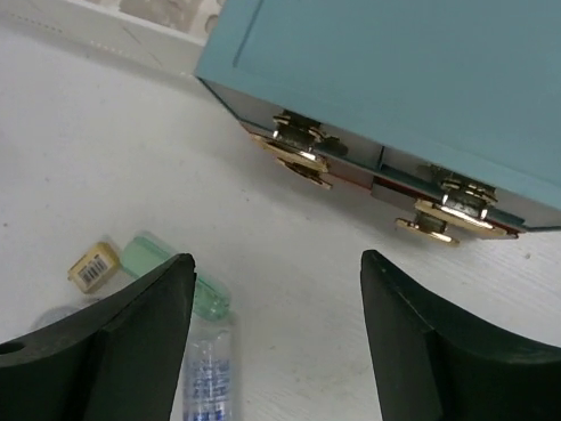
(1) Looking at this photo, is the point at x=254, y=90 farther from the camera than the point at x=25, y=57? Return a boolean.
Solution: false
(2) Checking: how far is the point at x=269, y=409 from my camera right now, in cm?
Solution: 31.0cm
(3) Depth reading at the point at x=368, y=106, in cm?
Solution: 16.9cm
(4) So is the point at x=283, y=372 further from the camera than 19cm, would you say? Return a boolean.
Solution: true
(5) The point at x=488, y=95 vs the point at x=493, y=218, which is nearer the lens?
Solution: the point at x=488, y=95
